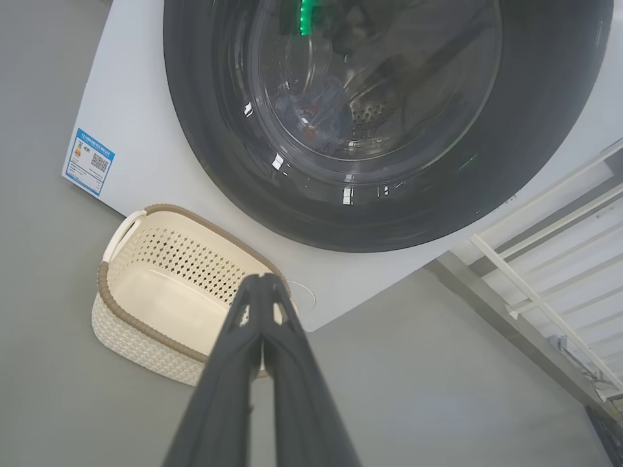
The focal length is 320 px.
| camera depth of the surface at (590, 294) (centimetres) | 142.2 |
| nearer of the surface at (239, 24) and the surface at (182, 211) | surface at (239, 24) |
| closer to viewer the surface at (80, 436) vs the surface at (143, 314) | surface at (80, 436) |
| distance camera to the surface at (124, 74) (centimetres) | 37.7 |
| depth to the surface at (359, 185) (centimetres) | 45.9 |
